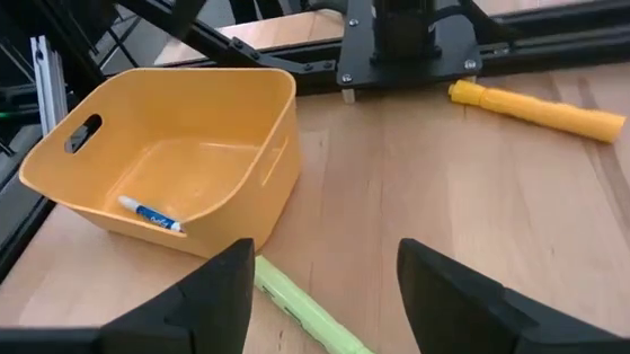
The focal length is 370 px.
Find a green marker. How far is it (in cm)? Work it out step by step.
Pixel: (324, 333)
Edges: (326, 348), (345, 327)
Apparent span = √((345 − 326)² + (348 − 327)²) = 28 px
Actual span ≈ 1.6 cm
Depth = focal length × actual span ÷ apparent span = 370 × 1.6 ÷ 28 = 21.1 cm
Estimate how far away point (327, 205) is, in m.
0.289
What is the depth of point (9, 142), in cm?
219.6
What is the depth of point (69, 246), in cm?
33.4
